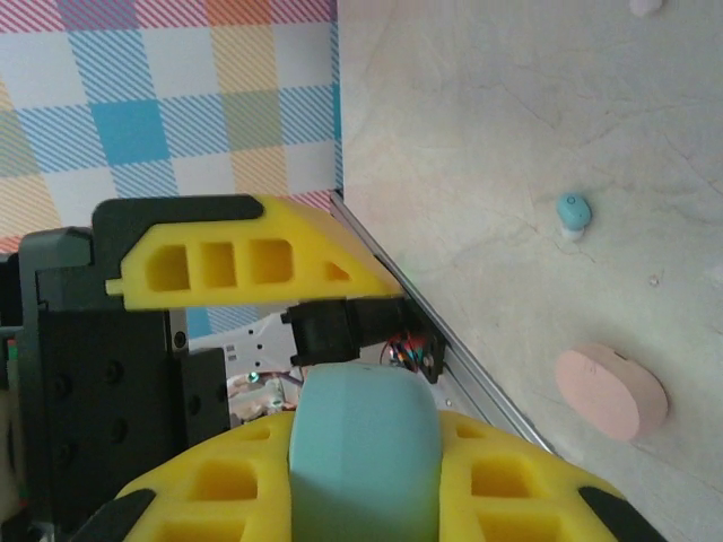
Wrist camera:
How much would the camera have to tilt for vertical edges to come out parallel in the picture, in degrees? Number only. 17
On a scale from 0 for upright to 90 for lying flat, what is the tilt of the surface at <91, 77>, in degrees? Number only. 0
